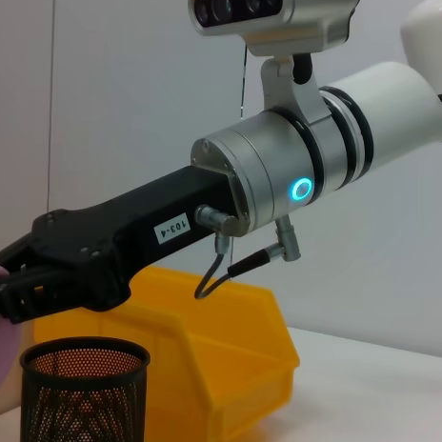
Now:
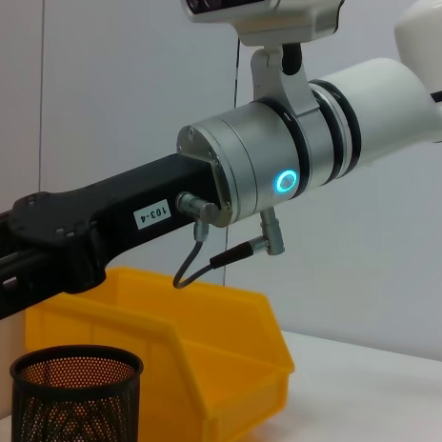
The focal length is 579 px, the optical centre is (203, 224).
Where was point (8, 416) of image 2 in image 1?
[17, 407]
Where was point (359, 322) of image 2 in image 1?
[365, 318]
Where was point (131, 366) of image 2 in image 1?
[138, 357]
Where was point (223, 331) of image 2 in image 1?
[229, 326]
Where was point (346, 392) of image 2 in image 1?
[350, 388]
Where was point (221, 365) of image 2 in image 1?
[227, 359]
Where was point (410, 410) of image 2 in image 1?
[414, 405]
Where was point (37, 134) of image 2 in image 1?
[47, 130]
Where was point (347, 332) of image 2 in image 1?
[352, 329]
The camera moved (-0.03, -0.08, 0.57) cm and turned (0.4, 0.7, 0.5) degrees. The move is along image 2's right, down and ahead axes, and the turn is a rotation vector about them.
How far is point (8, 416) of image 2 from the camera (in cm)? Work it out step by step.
Same point in image 1: (17, 407)
Lens distortion: small
Without the rotation = (17, 407) rotated by (-0.4, -0.7, -0.5) degrees = (10, 414)
Disparity in x = 10 − 8 = 2 px, too small to triangulate
Depth by eye ≈ 53.2 cm
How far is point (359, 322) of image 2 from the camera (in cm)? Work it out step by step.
Same point in image 1: (365, 318)
Lens distortion: small
Without the rotation = (365, 318) rotated by (-0.4, -0.7, -0.5) degrees = (358, 320)
Disparity in y = 320 − 322 = -2 px, too small to triangulate
Depth by eye ≈ 83.6 cm
